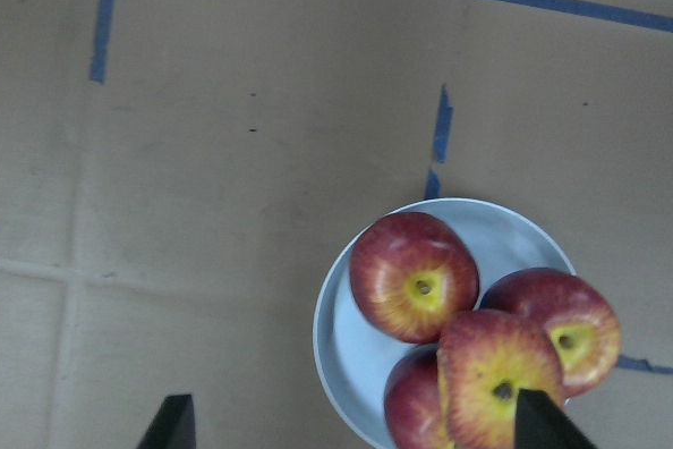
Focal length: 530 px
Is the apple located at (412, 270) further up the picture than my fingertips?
yes
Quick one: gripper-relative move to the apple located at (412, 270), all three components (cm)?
4 right, 1 up and 13 forward
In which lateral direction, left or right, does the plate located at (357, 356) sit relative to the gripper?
right
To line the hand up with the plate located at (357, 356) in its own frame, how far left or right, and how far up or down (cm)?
2 right and 6 down
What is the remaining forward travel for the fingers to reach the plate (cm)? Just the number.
19
